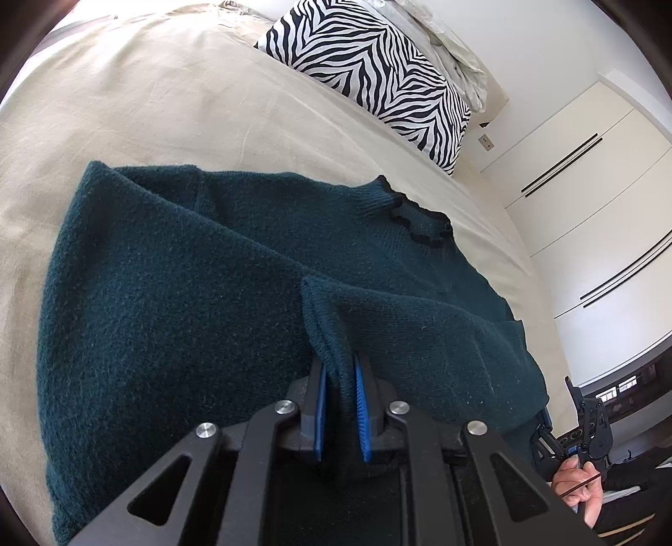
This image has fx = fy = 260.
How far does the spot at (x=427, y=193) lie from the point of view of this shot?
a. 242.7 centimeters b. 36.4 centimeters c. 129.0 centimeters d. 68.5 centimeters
b
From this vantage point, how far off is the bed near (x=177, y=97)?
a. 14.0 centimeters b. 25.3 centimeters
a
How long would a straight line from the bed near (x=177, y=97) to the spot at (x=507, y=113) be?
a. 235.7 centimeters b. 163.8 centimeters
a
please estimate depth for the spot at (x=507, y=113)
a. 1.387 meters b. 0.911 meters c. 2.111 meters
a
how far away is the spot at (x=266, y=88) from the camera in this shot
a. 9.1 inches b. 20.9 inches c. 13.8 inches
a
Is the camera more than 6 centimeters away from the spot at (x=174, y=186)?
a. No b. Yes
b
